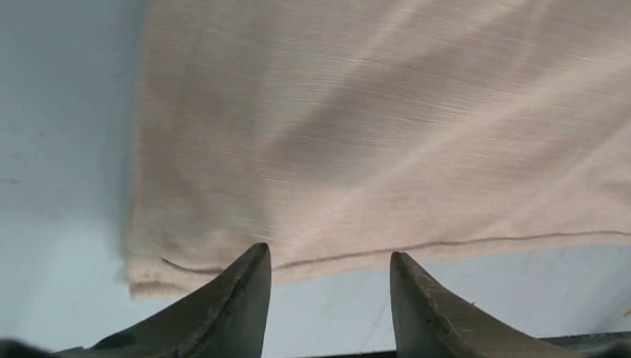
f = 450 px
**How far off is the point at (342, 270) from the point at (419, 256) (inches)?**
~1.7 inches

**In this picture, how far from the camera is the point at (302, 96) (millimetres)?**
I'd say 134 millimetres.

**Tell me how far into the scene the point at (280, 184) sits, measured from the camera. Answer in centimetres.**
Close to 15.2 centimetres.

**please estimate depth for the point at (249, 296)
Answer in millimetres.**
That's 107 millimetres.

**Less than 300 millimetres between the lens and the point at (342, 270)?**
yes

